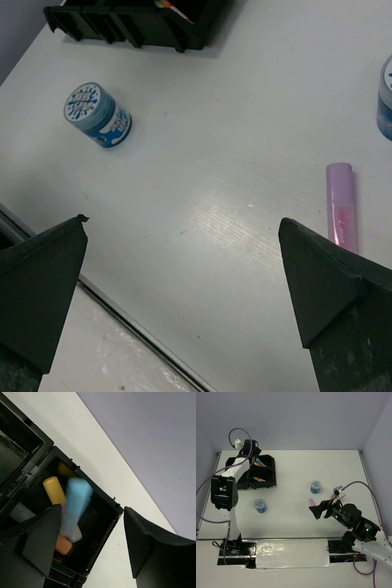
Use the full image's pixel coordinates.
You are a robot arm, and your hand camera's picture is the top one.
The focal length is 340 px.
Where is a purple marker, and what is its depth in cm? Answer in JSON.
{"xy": [340, 203], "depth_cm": 31.2}
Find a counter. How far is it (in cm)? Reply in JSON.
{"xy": [213, 150], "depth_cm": 41.4}
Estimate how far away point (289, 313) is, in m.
0.31
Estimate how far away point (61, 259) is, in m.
0.12
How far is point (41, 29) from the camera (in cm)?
76.3
